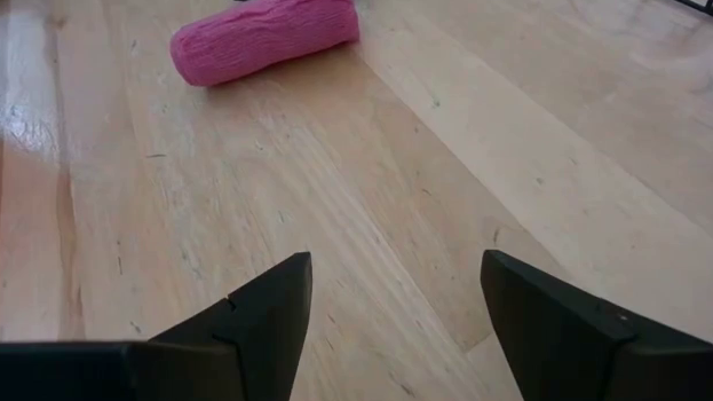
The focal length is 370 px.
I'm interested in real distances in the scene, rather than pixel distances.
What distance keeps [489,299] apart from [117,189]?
0.207m

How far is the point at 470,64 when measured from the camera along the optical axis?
0.190m

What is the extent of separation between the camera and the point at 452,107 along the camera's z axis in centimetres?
17.9

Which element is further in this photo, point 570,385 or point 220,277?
point 220,277

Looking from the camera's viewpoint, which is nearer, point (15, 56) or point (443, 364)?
point (443, 364)

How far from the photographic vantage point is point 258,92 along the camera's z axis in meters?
0.221

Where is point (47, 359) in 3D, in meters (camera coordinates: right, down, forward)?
(-0.030, 0.015, 0.036)

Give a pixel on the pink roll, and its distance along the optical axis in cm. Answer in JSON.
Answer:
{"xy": [264, 39], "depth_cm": 20.2}

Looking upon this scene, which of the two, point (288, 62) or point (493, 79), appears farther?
point (288, 62)

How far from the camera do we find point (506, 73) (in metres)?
0.181

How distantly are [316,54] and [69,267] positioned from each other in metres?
0.178

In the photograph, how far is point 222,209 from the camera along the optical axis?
18.3cm

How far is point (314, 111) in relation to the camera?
20.1 cm

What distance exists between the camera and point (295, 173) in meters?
0.183

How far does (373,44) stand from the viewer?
21.7 cm

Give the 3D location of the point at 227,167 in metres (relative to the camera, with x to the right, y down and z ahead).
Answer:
(-0.069, -0.017, 0.197)

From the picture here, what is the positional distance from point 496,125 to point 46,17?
424 millimetres
